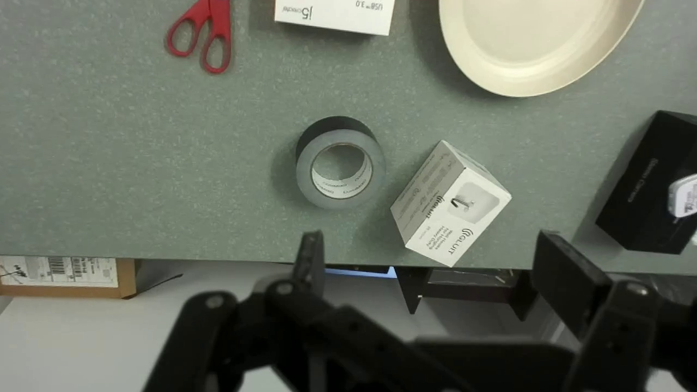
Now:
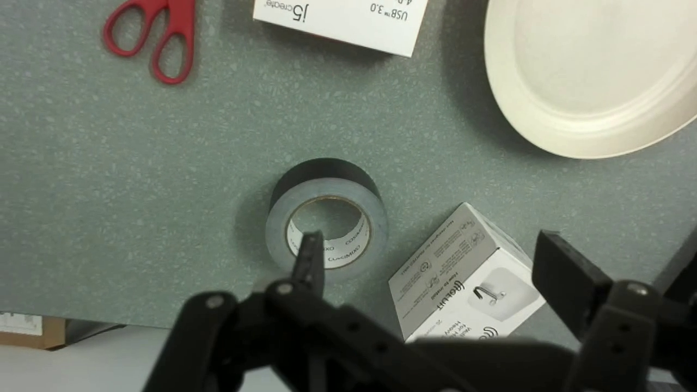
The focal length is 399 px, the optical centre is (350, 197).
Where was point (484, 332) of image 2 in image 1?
[463, 233]
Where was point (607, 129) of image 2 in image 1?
[542, 72]
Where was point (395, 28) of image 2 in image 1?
[375, 16]
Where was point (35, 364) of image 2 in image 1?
[118, 308]
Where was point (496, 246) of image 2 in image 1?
[464, 167]
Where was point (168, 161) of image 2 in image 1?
[218, 130]
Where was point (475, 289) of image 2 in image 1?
[452, 200]
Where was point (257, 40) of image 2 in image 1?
[275, 33]
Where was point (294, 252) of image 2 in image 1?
[318, 189]
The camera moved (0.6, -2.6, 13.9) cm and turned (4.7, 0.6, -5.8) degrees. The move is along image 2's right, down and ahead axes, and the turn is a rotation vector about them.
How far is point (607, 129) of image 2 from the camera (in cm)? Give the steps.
In image 1: (542, 72)
Lens distortion: small
Without the rotation = (542, 72) rotated by (-4.7, -0.6, 5.8) degrees = (543, 127)
Shift in x = 543 - 607 = -64 px
Pixels from centre = 543 - 350 = 193 px
Depth = (focal length · move right - pixels from centre · move ahead) / shift = (399 · 0.6 - 193 · 13.9) / (-64) = (239.4 - 2682.7) / (-64) = -2443.3 / (-64) = 38.2 cm
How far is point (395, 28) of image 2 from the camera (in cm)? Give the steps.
In image 1: (375, 16)
Lens distortion: small
Without the rotation = (375, 16) rotated by (-4.7, -0.6, 5.8) degrees = (386, 57)
Shift in y = 57 - 28 = 29 px
Pixels from centre = 57 - 197 = -140 px
Depth = (focal length · move down - pixels from centre · move ahead) / shift = (399 · (-2.6) - (-140) · 13.9) / 29 = (-1037.4 - (-1946)) / 29 = 908.6 / 29 = 31.3 cm
